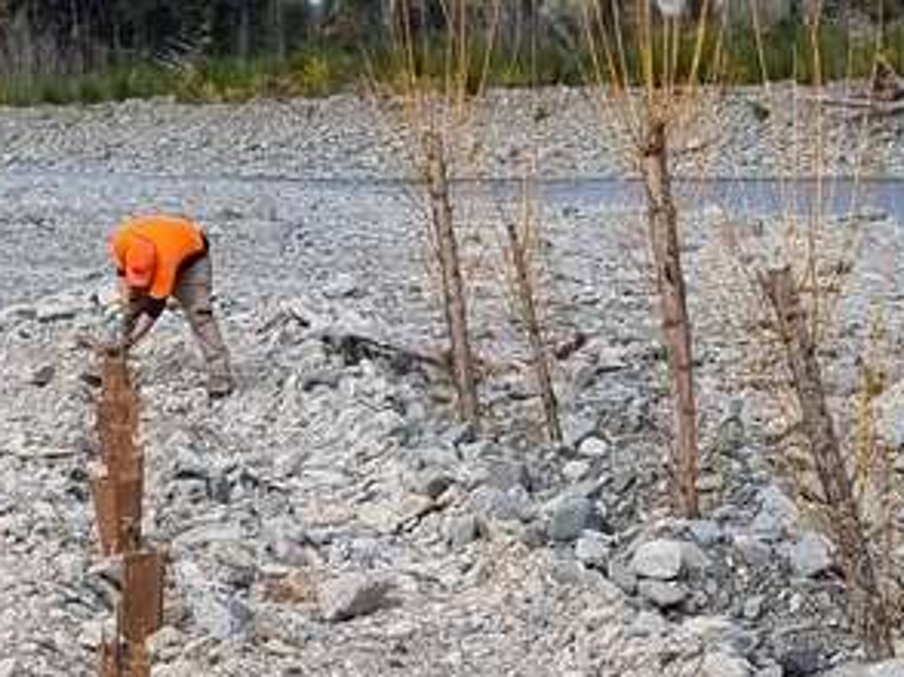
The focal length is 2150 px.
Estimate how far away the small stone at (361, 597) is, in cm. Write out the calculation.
Edge pixels: (319, 606), (395, 585)
Real size ≈ 25.0 cm
Apparent size = √((395 − 319)² + (606 − 585)²) = 79 px
Depth = focal length × real size ÷ apparent size = 2150 × 25.0 ÷ 79 = 680.4 cm
